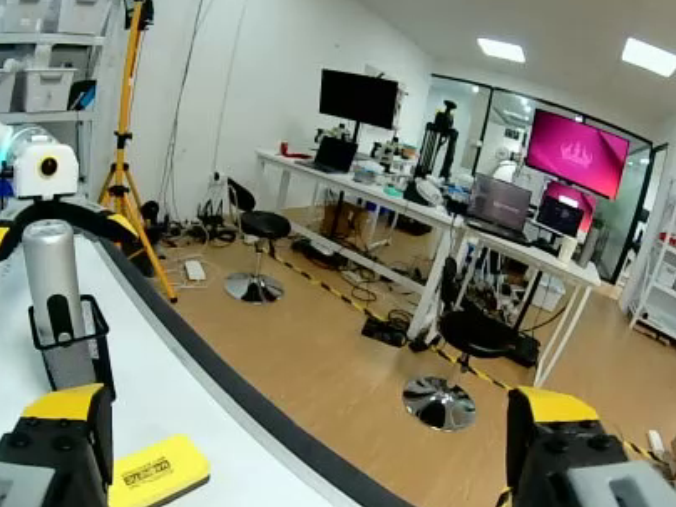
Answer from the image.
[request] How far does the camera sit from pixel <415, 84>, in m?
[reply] Somewhere near 5.045 meters.
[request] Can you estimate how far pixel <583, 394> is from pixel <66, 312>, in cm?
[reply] 250.6 centimeters or so.
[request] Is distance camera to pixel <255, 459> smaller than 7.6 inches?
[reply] Nope
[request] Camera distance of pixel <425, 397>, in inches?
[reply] Estimated at 59.2 inches.
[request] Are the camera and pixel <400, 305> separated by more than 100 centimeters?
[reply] Yep
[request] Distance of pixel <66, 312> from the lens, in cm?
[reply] It's about 24.9 centimeters away.
